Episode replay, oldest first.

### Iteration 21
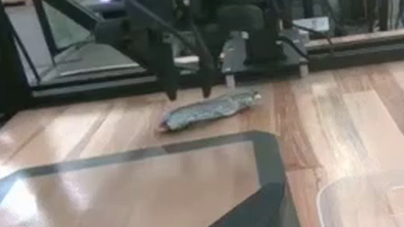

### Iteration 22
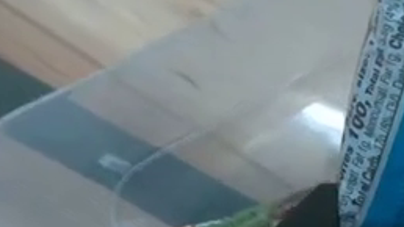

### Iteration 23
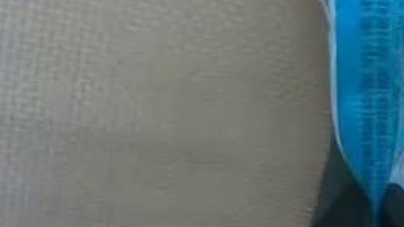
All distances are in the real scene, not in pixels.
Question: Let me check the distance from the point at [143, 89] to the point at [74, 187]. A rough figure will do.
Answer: about 30 mm

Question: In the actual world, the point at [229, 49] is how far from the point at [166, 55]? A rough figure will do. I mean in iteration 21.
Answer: about 172 mm

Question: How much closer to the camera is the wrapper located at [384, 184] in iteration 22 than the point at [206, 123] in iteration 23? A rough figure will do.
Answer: 50 mm

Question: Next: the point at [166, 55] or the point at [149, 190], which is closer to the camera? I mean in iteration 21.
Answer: the point at [149, 190]

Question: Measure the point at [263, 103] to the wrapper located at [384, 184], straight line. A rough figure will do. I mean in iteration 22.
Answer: about 151 mm

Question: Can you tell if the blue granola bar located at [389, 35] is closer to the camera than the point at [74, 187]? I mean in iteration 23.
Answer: yes

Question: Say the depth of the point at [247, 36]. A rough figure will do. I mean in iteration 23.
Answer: about 125 mm

